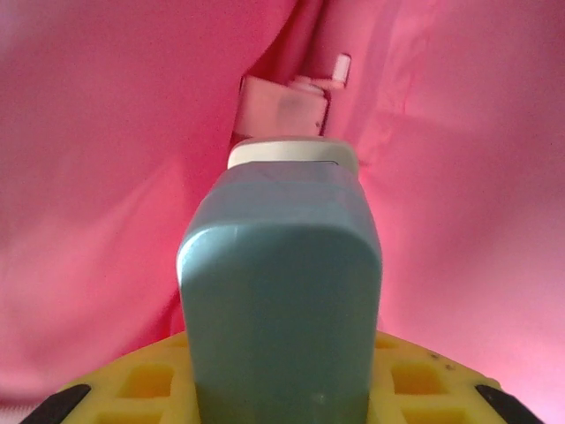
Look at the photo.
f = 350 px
- Can you estimate how far pixel column 472, row 386 is from the teal case @ column 282, row 283 in centimeters?
- 4.1 cm
- Estimate depth: the teal case @ column 282, row 283. Measure in centimeters.
- 5.6 cm
- Need the farther of pixel column 508, row 104 and pixel column 177, row 352 from the camera.
- Pixel column 508, row 104
- Let me know the depth of pixel column 472, row 386. Measure in centimeters.
- 6.3 cm
- Range to pixel column 457, row 281 in centimeters?
- 18.1 cm
- Please tell me the depth of pixel column 390, row 361 as seen from the camera. Measure in centimeters.
- 7.1 cm
